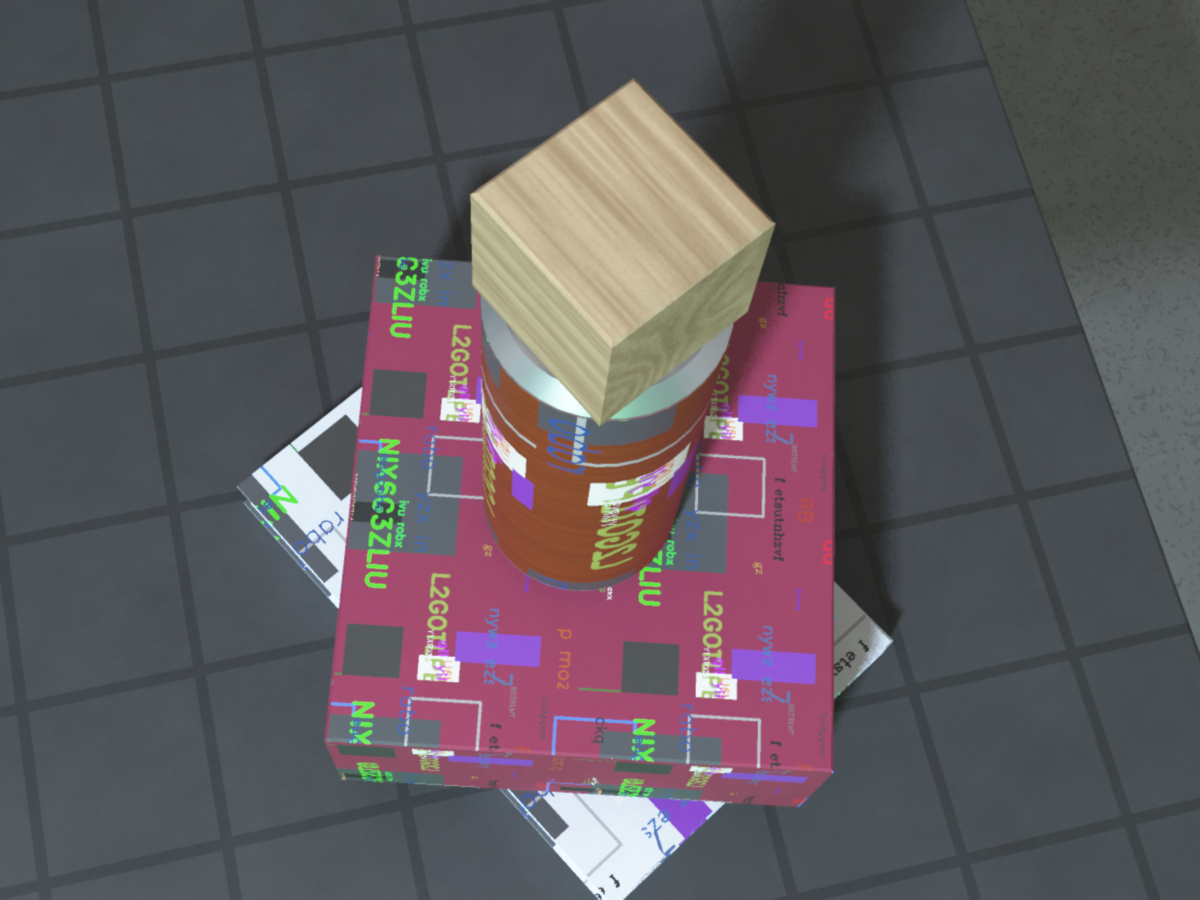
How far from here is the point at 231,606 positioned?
0.548 meters

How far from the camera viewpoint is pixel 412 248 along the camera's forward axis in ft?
1.953

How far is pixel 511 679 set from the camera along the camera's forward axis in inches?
18.48

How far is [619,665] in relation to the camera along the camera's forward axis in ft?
1.550

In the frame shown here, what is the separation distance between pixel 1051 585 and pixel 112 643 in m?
0.297

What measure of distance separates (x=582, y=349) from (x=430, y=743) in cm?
16.9

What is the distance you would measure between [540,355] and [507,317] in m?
0.010

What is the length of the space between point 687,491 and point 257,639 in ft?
0.488

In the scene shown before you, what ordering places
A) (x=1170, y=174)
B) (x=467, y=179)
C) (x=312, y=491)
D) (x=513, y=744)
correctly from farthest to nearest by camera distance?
(x=1170, y=174), (x=467, y=179), (x=312, y=491), (x=513, y=744)

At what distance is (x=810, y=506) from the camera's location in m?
0.491

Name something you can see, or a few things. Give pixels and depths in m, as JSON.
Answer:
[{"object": "box", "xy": [622, 658], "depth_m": 0.473}]

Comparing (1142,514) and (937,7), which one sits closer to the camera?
(1142,514)

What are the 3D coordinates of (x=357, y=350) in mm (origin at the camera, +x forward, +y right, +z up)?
(581, -80, 33)

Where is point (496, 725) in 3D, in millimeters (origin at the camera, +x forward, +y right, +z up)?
(465, -27, -73)

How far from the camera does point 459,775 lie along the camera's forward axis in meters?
0.499

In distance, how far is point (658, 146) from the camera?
1.081 ft

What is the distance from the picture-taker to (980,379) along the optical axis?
0.590 meters

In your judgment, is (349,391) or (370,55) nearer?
(349,391)
